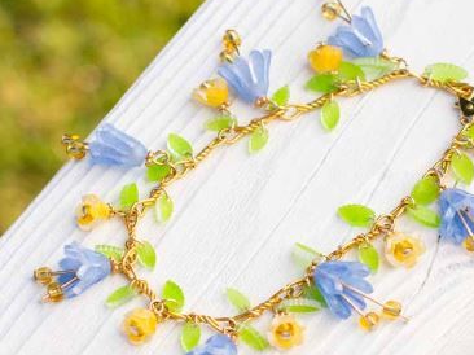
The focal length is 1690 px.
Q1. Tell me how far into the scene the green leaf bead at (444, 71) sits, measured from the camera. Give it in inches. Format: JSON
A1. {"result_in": 13.5}

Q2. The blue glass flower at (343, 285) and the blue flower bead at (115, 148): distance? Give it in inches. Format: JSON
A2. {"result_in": 2.2}

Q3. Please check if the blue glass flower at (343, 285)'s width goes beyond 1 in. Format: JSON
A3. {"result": false}

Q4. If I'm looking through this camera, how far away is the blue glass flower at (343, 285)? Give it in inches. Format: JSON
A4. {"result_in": 12.6}

